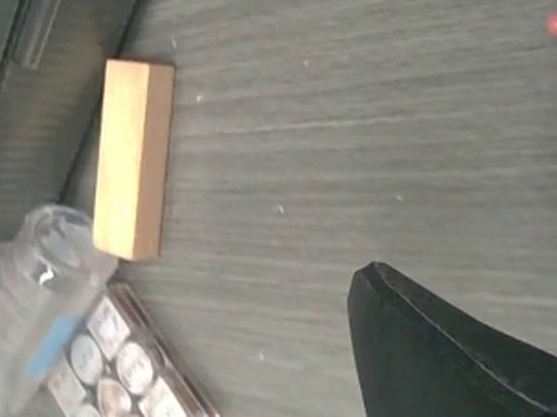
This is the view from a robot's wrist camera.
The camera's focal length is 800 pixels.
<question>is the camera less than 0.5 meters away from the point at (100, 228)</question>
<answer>Yes.</answer>
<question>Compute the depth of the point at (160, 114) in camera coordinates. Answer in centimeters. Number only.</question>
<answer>29.8</answer>
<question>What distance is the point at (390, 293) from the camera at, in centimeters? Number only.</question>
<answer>12.8</answer>
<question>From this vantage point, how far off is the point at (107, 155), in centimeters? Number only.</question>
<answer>30.2</answer>
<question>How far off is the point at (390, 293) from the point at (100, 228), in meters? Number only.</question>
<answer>0.200</answer>
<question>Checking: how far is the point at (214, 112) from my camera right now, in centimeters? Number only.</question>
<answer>28.9</answer>
